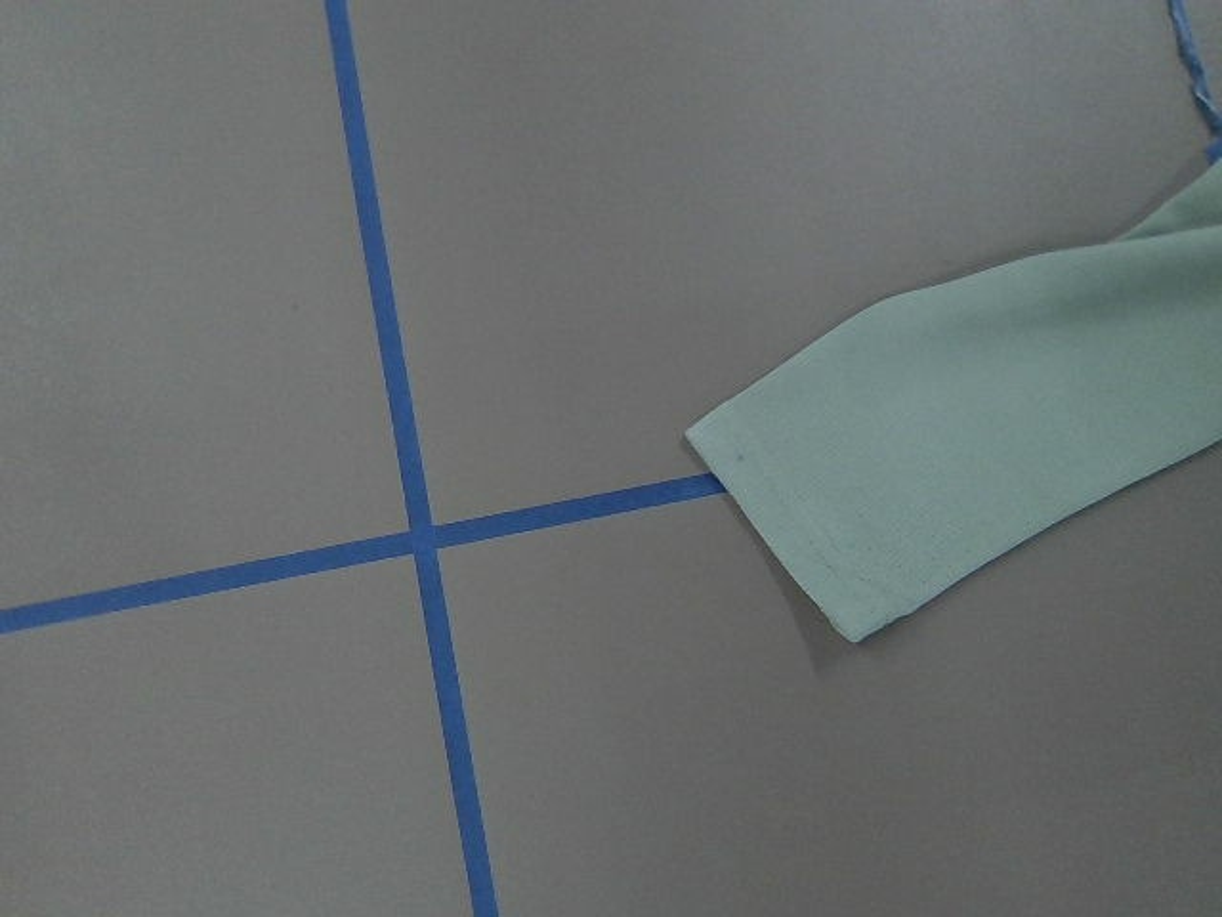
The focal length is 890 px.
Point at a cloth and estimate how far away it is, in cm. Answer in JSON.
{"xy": [978, 405], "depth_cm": 40.3}
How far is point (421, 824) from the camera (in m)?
0.372
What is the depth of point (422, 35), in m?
0.419
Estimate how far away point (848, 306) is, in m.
0.409
